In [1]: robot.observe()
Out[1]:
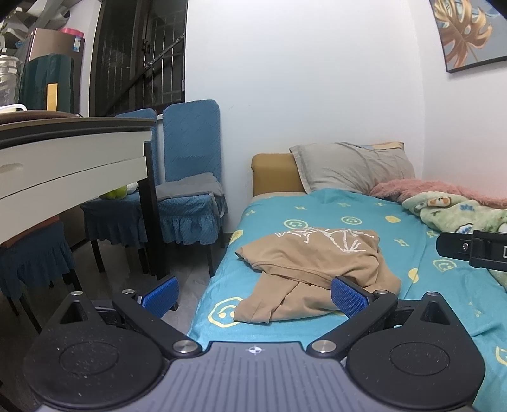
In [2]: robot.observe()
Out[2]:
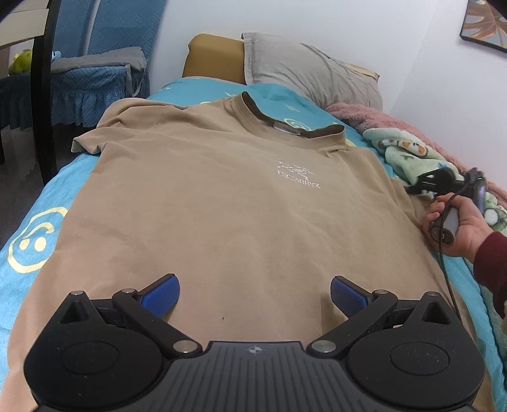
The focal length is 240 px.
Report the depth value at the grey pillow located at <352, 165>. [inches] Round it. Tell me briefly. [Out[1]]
43 inches, roughly.
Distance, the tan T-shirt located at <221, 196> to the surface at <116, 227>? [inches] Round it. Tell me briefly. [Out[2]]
The distance is about 4 inches.
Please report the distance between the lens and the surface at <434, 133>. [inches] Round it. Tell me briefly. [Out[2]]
About 32 inches from the camera.
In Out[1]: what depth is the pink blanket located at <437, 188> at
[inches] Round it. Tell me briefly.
About 29 inches from the camera.
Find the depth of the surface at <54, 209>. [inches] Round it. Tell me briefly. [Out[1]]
Estimated at 14 inches.
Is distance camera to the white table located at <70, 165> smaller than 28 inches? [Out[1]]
Yes
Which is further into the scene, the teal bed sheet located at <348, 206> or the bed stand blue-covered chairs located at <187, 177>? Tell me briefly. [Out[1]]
The bed stand blue-covered chairs, by depth.
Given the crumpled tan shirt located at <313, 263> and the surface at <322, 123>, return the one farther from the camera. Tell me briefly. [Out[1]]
Looks like the surface at <322, 123>.
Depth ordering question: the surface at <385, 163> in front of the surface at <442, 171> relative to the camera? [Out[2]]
No
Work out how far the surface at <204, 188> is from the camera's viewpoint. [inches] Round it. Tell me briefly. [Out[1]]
It's roughly 44 inches from the lens.
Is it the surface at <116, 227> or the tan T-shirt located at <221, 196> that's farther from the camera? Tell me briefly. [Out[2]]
The tan T-shirt located at <221, 196> is more distant.
